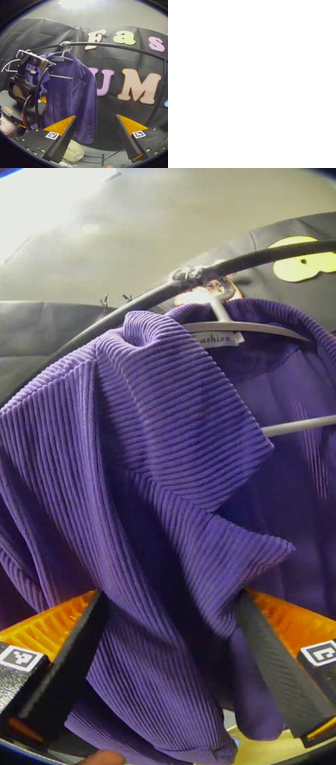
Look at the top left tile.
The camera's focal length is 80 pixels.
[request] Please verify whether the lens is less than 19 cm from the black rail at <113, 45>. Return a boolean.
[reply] false
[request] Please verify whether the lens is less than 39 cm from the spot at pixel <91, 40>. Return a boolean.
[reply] false
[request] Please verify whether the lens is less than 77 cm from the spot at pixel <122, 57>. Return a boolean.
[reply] true
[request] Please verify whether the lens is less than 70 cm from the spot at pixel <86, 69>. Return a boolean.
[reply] true
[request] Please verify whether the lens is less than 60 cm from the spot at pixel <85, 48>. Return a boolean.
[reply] false
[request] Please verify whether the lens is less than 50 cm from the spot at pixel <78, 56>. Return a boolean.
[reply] false
